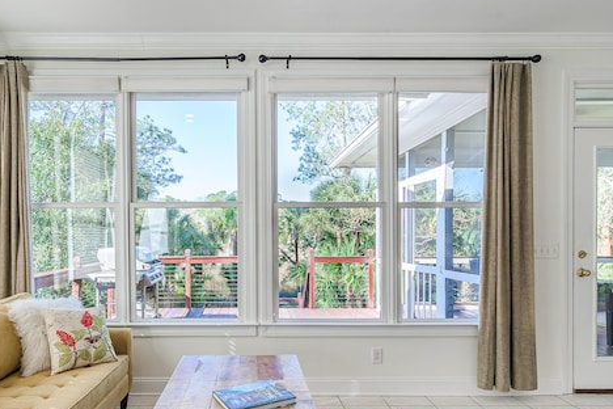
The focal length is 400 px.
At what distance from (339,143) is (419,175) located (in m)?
0.67

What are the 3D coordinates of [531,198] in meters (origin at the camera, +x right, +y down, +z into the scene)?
(1.59, -0.03, 3.07)

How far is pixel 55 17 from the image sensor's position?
2.68 meters

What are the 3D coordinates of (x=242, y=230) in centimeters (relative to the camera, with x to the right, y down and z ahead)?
(-50, 20, 306)

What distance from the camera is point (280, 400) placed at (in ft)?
5.48

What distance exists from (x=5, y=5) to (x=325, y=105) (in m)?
2.26

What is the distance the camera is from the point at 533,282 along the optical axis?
3.03 metres

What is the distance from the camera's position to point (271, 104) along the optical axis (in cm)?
309

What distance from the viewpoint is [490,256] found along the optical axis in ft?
9.86

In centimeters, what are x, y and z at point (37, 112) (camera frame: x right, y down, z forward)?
(-206, -71, 294)

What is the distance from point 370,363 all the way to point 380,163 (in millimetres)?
1528

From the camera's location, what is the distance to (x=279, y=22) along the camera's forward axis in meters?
2.89

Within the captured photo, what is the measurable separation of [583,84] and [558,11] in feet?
2.25

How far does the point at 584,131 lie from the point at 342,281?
2138mm

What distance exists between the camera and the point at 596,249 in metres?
3.27

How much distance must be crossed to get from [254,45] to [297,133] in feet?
2.37

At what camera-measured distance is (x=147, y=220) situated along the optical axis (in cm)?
300

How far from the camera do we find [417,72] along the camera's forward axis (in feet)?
10.4
